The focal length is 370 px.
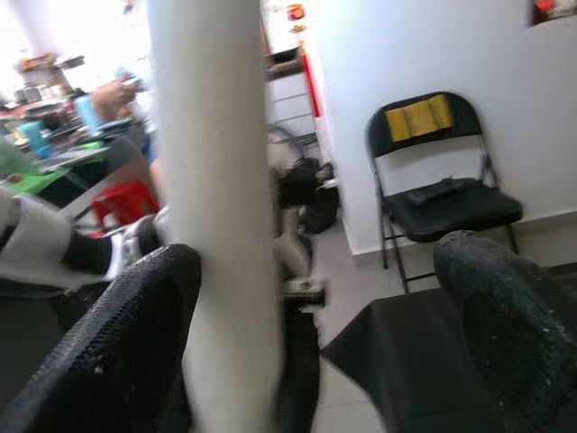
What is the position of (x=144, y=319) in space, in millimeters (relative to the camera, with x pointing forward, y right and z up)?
(66, -26, -19)

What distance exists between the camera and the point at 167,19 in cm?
8.4

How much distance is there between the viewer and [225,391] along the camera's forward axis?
4.48 inches

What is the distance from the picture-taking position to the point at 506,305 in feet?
0.224

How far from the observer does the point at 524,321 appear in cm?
6.3

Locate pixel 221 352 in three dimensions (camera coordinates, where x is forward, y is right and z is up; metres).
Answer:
(0.108, -0.020, -0.041)

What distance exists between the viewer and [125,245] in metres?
0.351

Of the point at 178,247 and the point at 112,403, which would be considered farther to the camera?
the point at 178,247

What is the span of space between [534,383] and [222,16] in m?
0.095

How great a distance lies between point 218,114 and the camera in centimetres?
9.1

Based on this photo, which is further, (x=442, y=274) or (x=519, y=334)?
(x=442, y=274)

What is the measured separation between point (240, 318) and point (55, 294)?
1.060 feet

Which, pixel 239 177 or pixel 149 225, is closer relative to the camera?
pixel 239 177

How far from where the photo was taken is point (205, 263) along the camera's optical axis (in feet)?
0.320

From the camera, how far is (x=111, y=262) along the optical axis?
14.03 inches

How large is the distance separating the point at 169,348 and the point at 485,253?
0.070 metres

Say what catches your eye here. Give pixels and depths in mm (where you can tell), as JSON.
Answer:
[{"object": "black folding chair", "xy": [442, 193]}, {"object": "leg", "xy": [217, 207], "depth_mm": 96}]

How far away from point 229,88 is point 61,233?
0.306 metres
